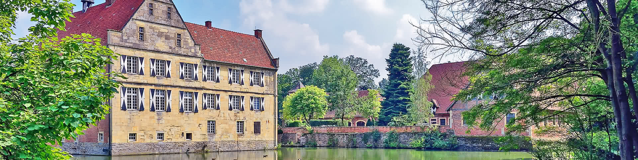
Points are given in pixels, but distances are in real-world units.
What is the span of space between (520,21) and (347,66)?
1591 inches

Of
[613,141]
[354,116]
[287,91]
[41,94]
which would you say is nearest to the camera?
[41,94]

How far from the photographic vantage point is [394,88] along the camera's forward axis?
160 feet

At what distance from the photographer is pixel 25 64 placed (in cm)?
835

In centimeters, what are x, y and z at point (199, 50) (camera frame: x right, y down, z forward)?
(-666, -166, 3350)

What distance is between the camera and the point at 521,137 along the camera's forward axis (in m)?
15.7

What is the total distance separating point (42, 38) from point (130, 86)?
21315 mm

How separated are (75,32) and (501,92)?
2755 cm

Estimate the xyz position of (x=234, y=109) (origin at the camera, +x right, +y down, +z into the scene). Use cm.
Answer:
(-503, 174, 3562)

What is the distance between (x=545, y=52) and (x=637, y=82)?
189 cm

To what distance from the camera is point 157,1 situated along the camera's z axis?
31344 mm

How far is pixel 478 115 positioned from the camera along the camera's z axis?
1317 cm

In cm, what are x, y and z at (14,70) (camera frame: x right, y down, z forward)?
(-413, -12, 815)

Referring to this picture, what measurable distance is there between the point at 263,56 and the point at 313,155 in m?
9.83

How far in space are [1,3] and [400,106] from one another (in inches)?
1609

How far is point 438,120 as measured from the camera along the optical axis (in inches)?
1719

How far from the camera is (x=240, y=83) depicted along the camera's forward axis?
35969mm

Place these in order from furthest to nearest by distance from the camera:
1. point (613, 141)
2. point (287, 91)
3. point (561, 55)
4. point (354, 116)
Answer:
point (287, 91)
point (354, 116)
point (613, 141)
point (561, 55)

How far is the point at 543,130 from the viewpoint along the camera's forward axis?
16.1 metres

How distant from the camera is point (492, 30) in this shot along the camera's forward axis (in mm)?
11938

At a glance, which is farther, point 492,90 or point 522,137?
point 522,137

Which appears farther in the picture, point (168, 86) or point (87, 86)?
point (168, 86)

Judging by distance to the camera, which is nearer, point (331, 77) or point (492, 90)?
point (492, 90)
